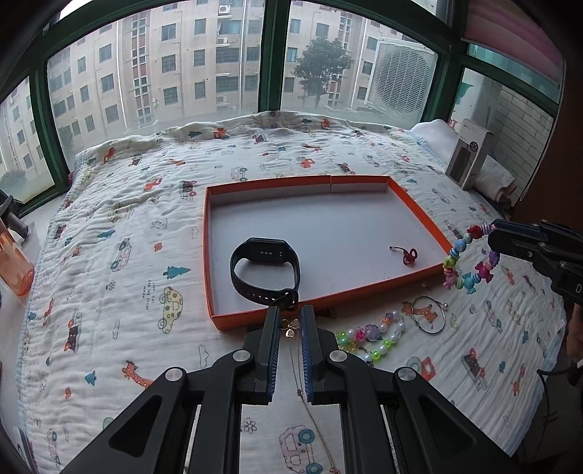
In camera coordinates, pixel (226, 89) has a depth of 41.3 cm.
The depth of pixel (259, 67) is 38.6 cm.
From where the picture was taken, pixel (339, 305) is about 21.2 cm away.
From pixel (259, 67) to pixel (226, 89) it is 9.8 cm.
Of pixel (282, 278) and pixel (193, 380), nearest the camera position is pixel (193, 380).
The Euclidean distance from pixel (339, 305) to pixel (193, 380) measures 16.5 cm.
The distance between the lens and pixel (434, 296) is 22.7 cm.
The real-world distance between pixel (434, 296) and pixel (464, 307) is approximately 5.2 cm.
